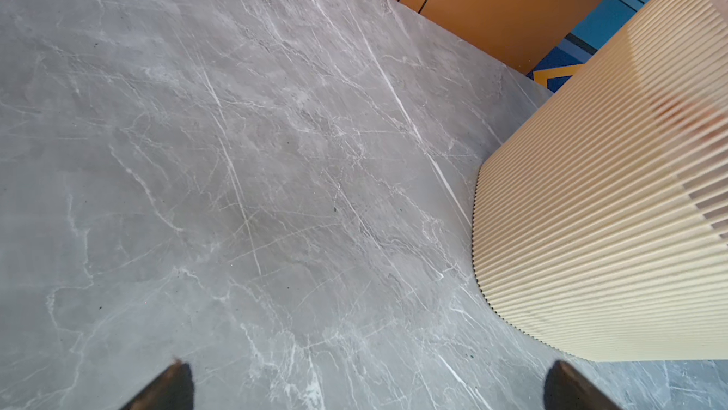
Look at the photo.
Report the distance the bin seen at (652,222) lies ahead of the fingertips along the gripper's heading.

11.4 centimeters

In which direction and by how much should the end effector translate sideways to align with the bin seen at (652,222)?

right 16.5 centimeters

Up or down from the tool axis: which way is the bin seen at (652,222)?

down

